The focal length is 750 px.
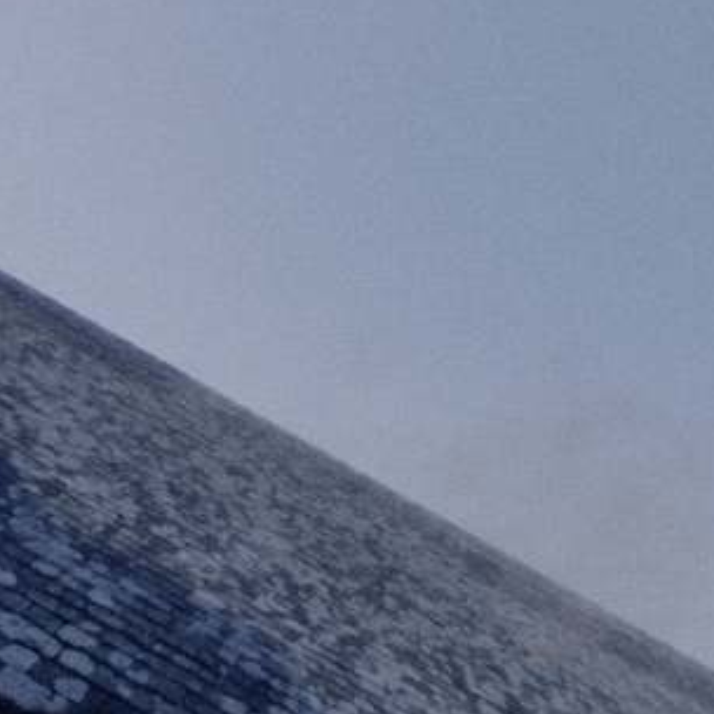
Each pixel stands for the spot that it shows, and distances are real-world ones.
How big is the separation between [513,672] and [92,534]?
21.4ft

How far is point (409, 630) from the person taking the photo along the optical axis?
1070 cm

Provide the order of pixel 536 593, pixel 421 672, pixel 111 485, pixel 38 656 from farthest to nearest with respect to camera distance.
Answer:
pixel 536 593 > pixel 111 485 > pixel 421 672 > pixel 38 656

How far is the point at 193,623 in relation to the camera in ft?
28.2

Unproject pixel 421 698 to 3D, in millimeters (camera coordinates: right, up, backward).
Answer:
(835, -4412, -9240)

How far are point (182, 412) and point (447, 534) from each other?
571 centimetres

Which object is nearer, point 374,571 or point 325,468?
point 374,571

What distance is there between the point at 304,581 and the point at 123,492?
2830 mm

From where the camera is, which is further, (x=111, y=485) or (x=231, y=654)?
(x=111, y=485)

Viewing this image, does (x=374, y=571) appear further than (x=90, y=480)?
Yes

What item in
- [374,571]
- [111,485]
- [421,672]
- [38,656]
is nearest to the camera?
[38,656]

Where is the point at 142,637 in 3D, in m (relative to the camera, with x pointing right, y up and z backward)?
(-2.33, -3.10, -8.00)

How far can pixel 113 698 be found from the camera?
707cm

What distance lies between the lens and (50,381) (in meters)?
12.4

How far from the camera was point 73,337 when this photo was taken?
48.5ft

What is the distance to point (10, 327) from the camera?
13663 millimetres

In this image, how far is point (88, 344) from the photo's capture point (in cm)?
1480

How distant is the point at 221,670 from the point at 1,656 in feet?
7.49

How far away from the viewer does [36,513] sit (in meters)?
9.13

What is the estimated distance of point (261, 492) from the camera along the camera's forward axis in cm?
1255

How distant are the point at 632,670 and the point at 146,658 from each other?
9661mm

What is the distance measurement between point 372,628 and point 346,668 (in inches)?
46.4

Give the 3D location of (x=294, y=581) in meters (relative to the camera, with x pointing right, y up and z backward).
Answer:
(-0.87, -3.22, -10.38)
